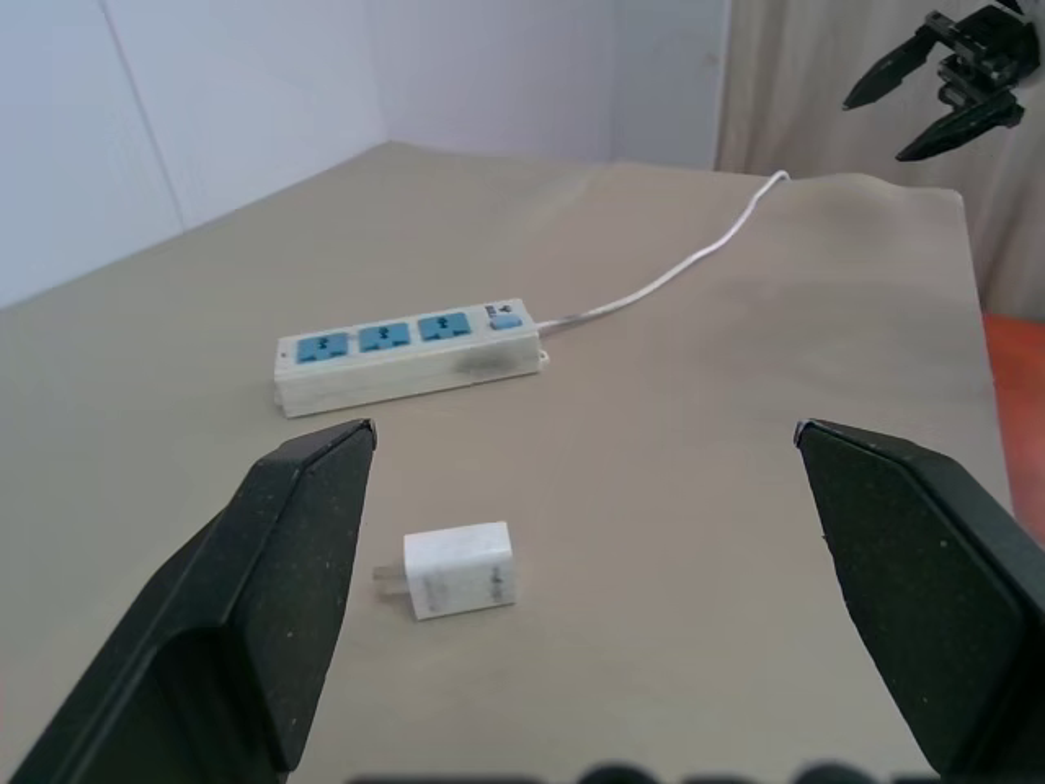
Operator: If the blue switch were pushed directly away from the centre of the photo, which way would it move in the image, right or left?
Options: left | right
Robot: left
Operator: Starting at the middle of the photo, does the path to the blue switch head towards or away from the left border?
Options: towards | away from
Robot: towards
